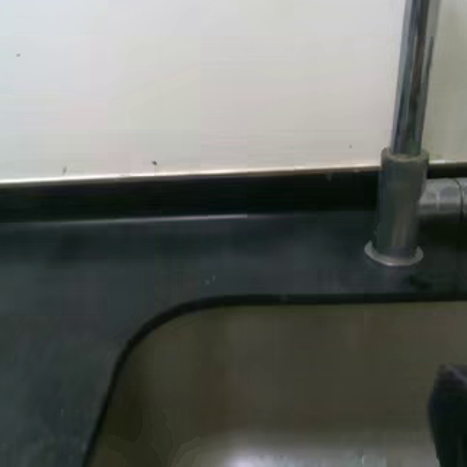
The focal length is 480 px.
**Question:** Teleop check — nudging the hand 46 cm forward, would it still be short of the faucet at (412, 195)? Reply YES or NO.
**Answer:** NO.

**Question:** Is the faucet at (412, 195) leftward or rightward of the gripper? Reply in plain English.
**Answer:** Going by the photo, right.

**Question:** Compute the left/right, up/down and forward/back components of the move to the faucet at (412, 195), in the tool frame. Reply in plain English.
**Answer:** It's 17.2 cm right, 10.1 cm down and 28.8 cm forward in the gripper's frame.

